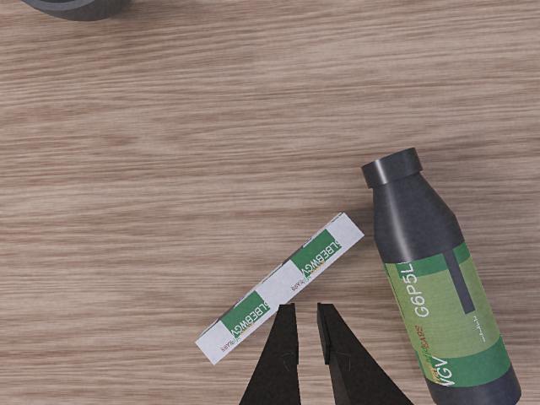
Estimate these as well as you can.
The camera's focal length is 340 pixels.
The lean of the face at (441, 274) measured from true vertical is 86°.
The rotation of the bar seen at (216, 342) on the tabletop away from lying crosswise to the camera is 41°.
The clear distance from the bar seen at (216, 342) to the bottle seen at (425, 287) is 0.2 inches.
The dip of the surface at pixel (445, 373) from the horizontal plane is 43°.
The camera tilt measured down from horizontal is 85°.
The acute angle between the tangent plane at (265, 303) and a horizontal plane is 0°.
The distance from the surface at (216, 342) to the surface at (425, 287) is 4.6 inches.
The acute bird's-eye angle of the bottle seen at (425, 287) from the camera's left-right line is 71°.
